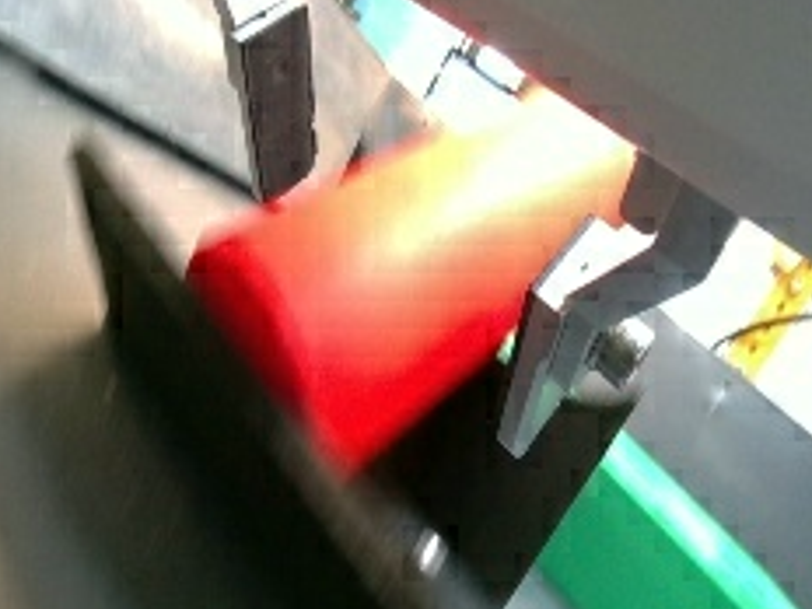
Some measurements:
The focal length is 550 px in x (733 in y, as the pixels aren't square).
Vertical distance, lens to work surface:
74 millimeters
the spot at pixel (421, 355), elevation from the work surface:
52 millimeters
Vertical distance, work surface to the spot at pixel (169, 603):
0 millimeters
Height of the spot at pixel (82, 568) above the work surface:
0 millimeters
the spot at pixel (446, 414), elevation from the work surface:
34 millimeters
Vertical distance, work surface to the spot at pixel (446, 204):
75 millimeters
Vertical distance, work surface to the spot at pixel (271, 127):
61 millimeters
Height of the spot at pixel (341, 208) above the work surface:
62 millimeters
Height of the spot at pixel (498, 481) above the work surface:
32 millimeters
